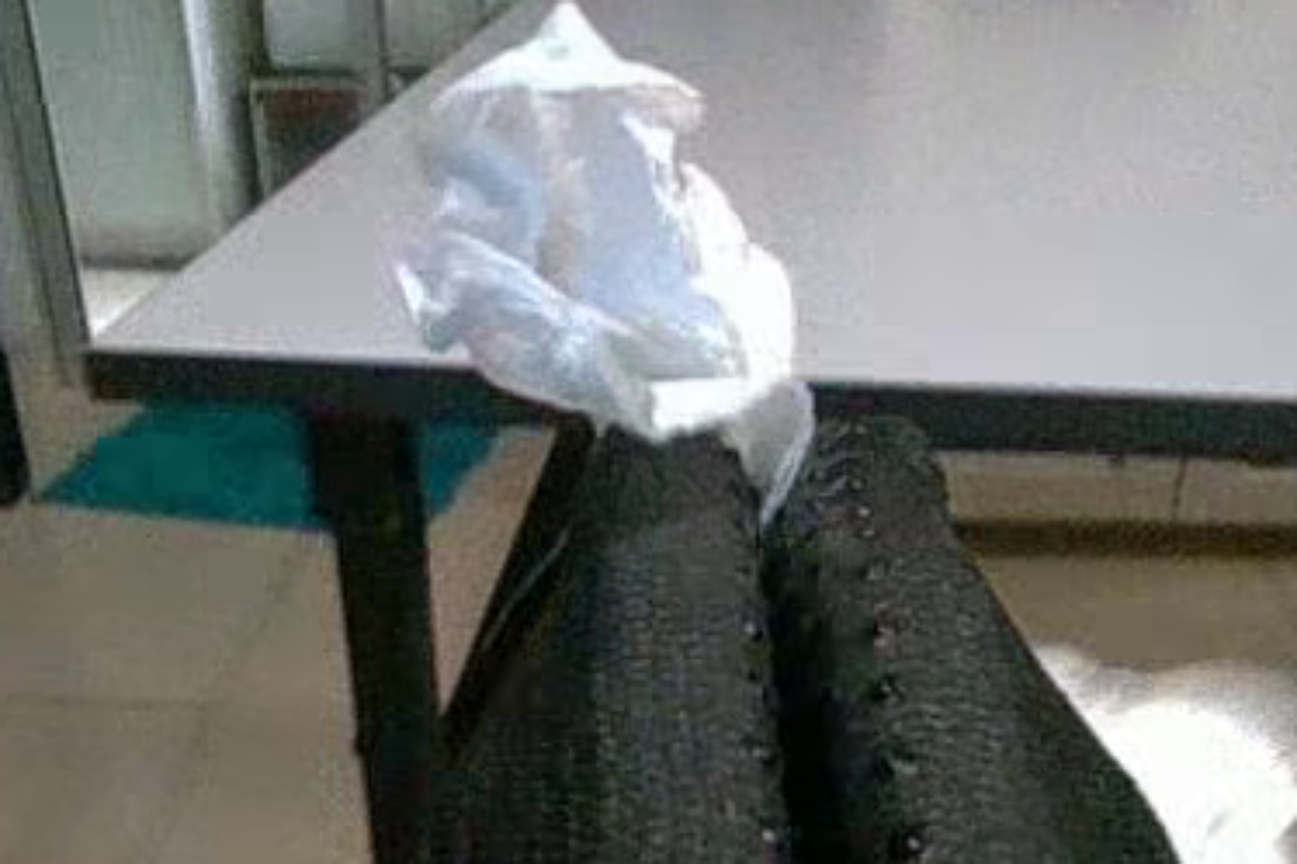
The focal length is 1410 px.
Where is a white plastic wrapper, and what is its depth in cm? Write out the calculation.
Position in the image: (587, 261)
Endpoints: (422, 140), (792, 315)
Span in the image = √((792 - 422)² + (315 - 140)²) = 409 px
Physical span ≈ 2.8 cm
Depth = focal length · physical span / span in the image = 1410 · 2.8 / 409 = 9.7 cm
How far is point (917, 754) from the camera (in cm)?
6.3
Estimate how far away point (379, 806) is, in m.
0.547
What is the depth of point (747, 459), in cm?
8.6
